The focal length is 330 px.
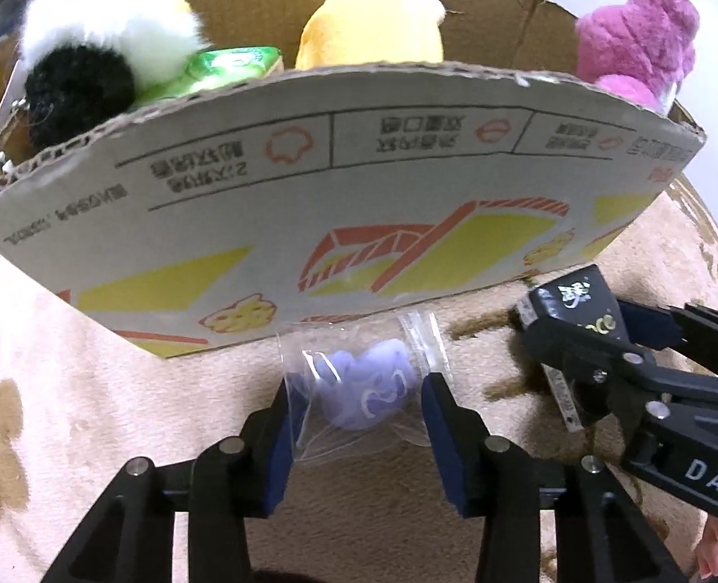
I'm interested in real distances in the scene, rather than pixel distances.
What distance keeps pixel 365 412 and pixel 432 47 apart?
151 mm

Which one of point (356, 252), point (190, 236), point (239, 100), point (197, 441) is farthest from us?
point (197, 441)

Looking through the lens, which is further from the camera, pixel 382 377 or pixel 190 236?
pixel 382 377

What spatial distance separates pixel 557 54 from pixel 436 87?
0.643ft

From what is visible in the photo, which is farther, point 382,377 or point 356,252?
point 382,377

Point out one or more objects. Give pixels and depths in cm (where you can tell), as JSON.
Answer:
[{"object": "pack", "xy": [575, 313], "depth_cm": 12.6}, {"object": "green packet", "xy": [228, 66]}, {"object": "purple soft toy", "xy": [367, 388], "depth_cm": 12.6}, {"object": "cardboard box", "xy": [314, 175], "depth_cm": 6.2}]

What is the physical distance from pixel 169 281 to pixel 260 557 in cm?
11.2

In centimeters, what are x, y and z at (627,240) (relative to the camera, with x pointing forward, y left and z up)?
(18.4, -20.0, 3.9)

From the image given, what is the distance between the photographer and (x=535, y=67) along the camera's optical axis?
0.544 ft

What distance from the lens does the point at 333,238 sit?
0.085 meters

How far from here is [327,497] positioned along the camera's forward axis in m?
0.112

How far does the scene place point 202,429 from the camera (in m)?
0.118

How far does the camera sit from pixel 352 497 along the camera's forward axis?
11.3 centimetres

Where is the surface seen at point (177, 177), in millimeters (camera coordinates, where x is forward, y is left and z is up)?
(50, 33, 21)

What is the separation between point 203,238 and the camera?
0.227 ft

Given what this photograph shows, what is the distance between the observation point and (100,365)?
0.399ft

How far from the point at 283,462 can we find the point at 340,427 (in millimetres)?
45

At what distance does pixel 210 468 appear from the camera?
6.3cm
